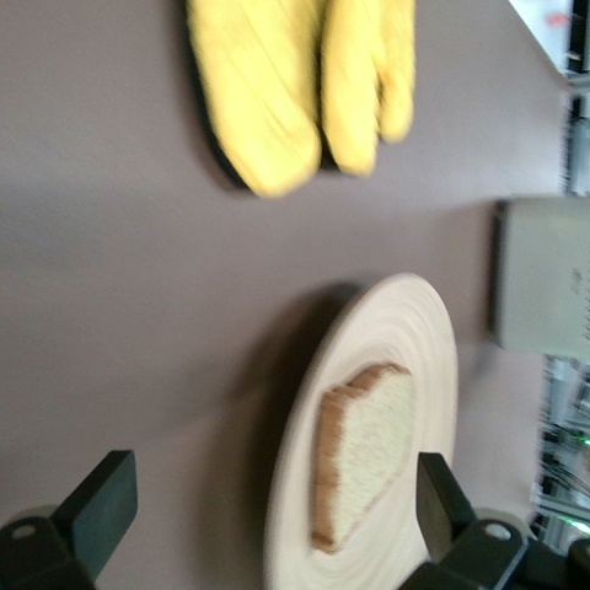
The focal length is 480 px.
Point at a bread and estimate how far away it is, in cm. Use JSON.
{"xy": [366, 417], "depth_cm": 33.5}
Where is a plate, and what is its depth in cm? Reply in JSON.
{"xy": [396, 322], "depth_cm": 38.9}
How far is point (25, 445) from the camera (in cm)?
18.6
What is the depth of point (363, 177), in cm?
38.6
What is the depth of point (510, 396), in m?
0.957
